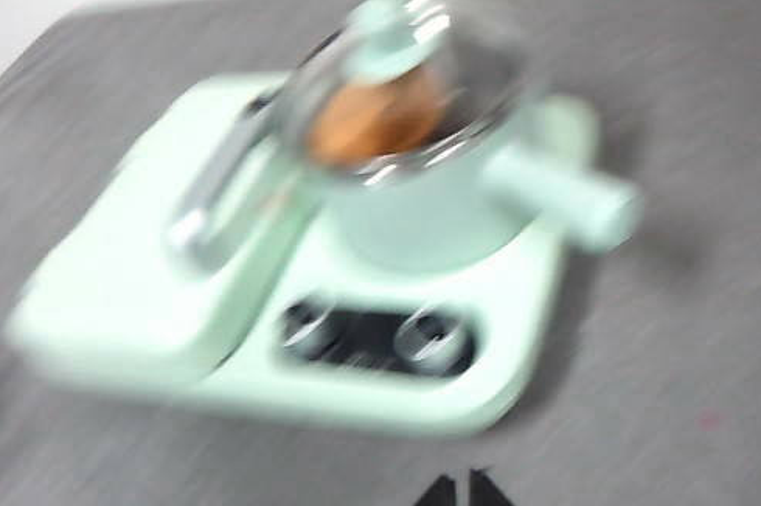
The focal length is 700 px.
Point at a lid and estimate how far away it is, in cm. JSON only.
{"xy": [378, 115], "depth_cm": 41.3}
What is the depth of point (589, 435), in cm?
40.6
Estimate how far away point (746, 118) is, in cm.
52.4
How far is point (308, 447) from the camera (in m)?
0.451
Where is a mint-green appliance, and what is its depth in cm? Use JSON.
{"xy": [239, 273], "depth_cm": 43.6}
